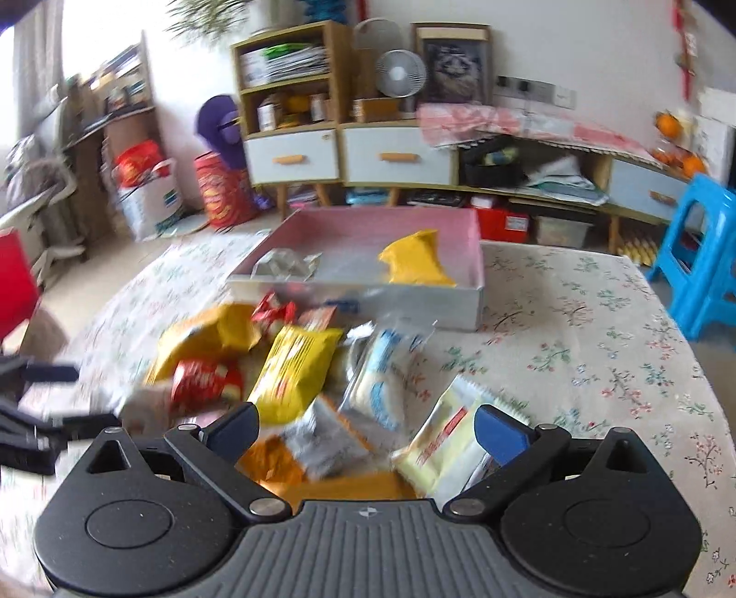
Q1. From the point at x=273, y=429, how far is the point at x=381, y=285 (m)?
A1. Around 0.148 m.

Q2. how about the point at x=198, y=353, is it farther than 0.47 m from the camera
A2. No.

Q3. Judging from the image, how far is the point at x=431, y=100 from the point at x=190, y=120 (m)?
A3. Around 1.203 m.

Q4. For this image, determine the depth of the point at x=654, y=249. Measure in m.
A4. Around 1.000 m.

